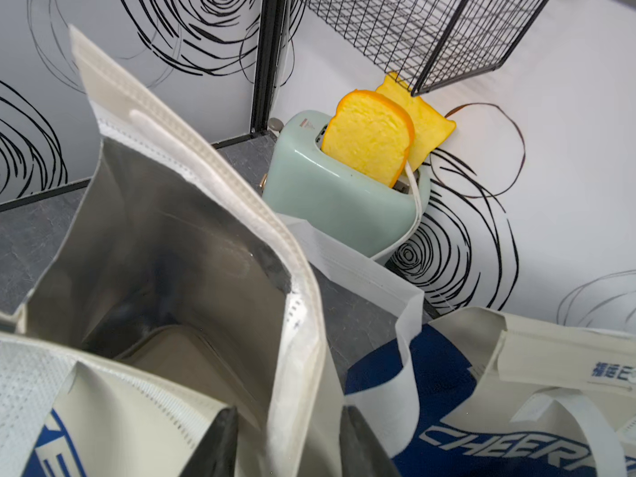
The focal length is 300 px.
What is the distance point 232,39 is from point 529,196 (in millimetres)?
530

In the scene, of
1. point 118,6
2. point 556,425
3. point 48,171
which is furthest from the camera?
point 48,171

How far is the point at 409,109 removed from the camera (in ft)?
1.357

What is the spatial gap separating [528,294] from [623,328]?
91 millimetres

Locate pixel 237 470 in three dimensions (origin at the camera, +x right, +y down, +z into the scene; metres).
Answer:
(-0.024, 0.064, 0.085)

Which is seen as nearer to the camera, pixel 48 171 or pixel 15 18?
pixel 15 18

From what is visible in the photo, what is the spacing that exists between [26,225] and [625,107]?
0.720 m

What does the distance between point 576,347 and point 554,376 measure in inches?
0.81

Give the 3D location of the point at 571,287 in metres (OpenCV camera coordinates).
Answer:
(0.309, 0.057, 0.402)

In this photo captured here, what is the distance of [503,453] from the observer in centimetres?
24.4

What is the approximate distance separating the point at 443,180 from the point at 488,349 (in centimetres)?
29.9

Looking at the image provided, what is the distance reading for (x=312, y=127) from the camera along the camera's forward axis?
429 millimetres

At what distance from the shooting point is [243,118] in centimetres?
68.3

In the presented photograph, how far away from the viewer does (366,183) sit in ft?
1.283

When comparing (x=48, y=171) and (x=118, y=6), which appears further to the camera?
(x=48, y=171)

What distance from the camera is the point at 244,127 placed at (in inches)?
27.69

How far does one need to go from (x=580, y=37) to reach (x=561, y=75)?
0.031m

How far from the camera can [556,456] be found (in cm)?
25.1

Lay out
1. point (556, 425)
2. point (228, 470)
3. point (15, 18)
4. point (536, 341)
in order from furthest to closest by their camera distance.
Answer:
point (15, 18) > point (556, 425) > point (536, 341) > point (228, 470)

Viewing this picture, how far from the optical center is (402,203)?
393 millimetres

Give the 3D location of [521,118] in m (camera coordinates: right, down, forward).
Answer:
(0.234, -0.129, 0.380)

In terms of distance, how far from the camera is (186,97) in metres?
0.559

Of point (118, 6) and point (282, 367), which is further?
point (118, 6)
